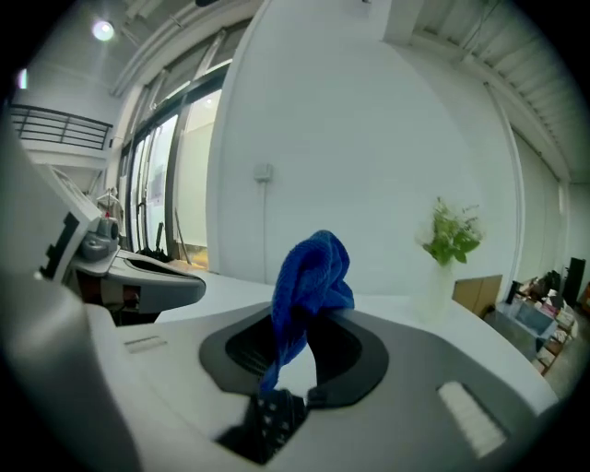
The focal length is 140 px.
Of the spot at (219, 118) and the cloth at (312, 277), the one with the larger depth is the spot at (219, 118).
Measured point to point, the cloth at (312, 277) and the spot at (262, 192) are 65.6 cm apart.
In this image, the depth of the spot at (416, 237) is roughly 27.4 cm.
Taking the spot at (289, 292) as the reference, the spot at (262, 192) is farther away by 59.3 cm.
